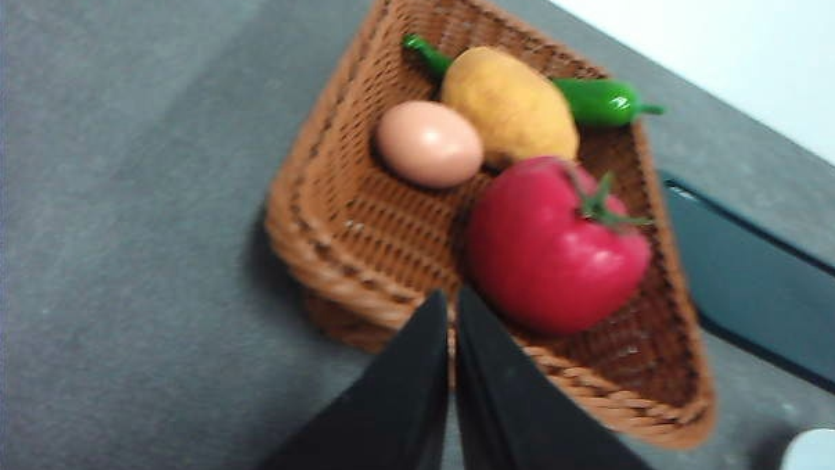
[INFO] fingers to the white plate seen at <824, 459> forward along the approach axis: 17 centimeters
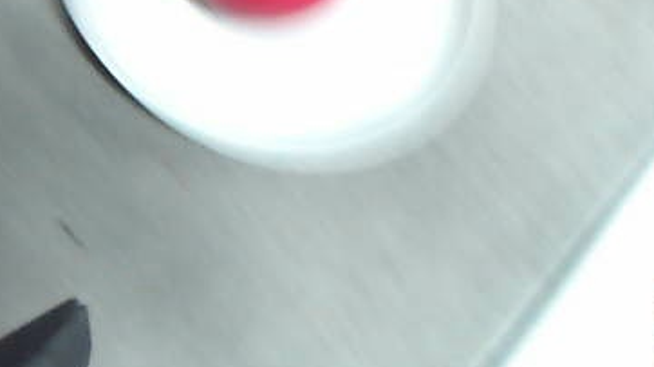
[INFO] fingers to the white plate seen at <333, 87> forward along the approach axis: 23 centimeters
